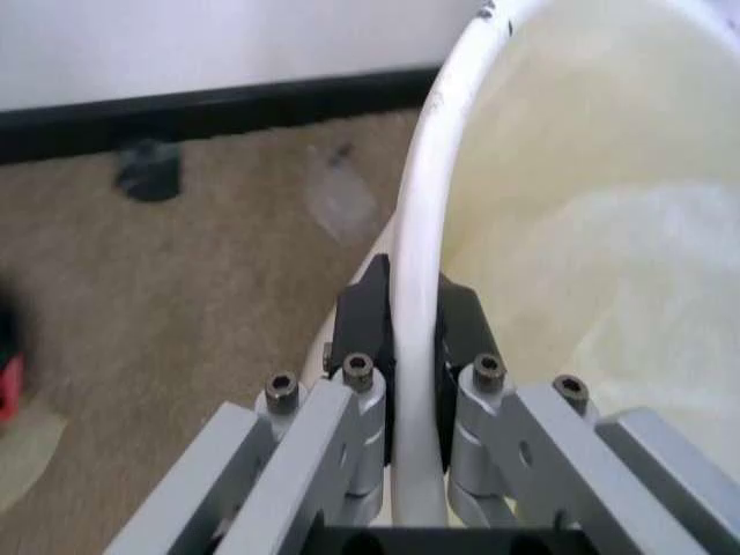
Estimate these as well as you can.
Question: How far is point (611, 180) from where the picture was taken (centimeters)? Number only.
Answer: 19.4

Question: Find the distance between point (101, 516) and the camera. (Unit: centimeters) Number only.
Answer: 31.4

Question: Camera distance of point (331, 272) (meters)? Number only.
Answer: 0.403

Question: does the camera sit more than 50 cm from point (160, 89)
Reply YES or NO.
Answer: NO

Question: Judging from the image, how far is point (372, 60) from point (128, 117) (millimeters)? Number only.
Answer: 245

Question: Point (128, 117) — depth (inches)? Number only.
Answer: 14.1

